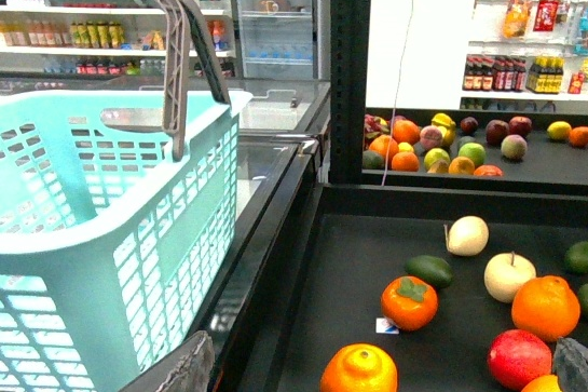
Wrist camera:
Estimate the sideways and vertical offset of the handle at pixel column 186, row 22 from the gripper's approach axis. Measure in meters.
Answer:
Left by 0.12 m, then up by 0.06 m
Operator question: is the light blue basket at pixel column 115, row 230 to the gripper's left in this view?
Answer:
Yes
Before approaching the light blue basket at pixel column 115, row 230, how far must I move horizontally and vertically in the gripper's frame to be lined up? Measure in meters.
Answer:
Left by 0.14 m, then down by 0.04 m
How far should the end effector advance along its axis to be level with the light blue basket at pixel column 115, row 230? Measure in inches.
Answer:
5 in
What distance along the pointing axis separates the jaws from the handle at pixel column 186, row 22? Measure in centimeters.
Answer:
27 cm
